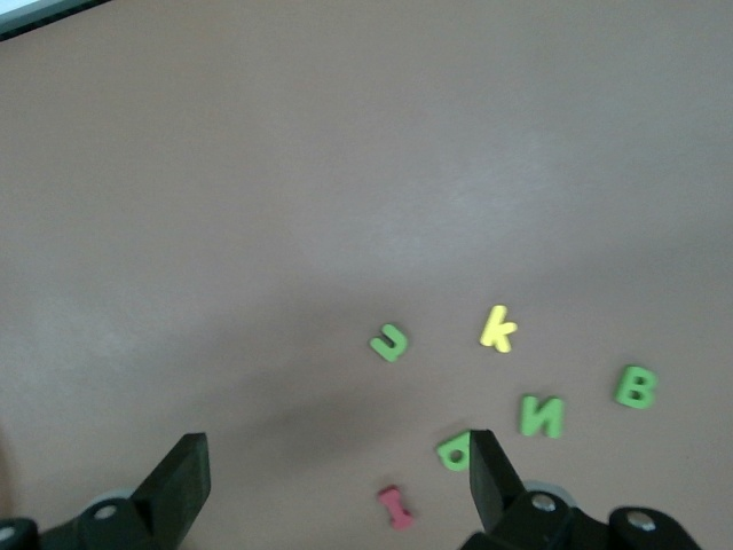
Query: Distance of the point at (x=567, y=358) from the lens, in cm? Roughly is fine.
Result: Close to 35 cm.
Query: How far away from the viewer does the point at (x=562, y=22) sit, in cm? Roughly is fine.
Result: Maybe 34 cm.
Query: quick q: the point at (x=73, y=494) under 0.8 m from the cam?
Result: yep
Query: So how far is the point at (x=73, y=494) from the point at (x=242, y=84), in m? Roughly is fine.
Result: Looks like 0.37 m.
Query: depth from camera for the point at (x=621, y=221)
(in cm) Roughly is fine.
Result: Somewhere near 35 cm.
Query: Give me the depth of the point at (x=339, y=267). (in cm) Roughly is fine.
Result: The camera is 35 cm from the point at (x=339, y=267).
